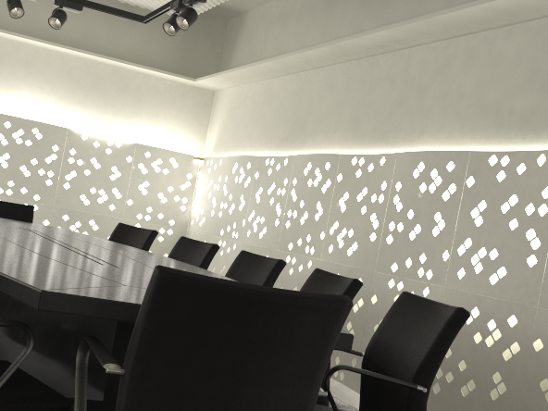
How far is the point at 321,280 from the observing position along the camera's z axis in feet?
10.1

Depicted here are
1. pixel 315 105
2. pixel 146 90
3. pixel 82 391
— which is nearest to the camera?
pixel 82 391

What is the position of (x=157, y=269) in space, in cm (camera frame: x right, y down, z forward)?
(-21, 12, 146)

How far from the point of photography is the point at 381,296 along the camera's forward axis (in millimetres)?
4390

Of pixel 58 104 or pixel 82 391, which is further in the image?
pixel 58 104

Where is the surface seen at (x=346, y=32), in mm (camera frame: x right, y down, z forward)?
(463, -1111, 5399)

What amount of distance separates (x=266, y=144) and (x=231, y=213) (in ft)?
1.99

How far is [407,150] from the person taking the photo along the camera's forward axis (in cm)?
455

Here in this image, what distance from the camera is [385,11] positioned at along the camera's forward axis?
5022 mm

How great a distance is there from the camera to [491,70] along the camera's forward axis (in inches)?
160

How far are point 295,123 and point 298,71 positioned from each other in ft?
1.24

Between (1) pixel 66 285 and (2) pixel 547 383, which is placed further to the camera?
(2) pixel 547 383

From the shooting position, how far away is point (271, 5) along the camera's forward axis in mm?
6570

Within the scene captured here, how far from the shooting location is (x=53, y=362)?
2.17 meters

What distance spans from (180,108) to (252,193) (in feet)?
5.00

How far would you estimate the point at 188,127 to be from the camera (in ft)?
23.8

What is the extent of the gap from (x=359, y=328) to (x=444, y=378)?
76 centimetres

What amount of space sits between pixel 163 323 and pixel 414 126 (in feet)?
10.7

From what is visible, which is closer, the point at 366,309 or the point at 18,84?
the point at 366,309

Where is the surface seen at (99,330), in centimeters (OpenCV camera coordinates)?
(-44, 31, 201)

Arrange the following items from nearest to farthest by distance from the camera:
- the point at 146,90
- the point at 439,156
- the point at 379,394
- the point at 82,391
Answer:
the point at 82,391 < the point at 379,394 < the point at 439,156 < the point at 146,90

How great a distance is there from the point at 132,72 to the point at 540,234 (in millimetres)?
4412

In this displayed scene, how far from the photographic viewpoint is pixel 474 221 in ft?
12.6
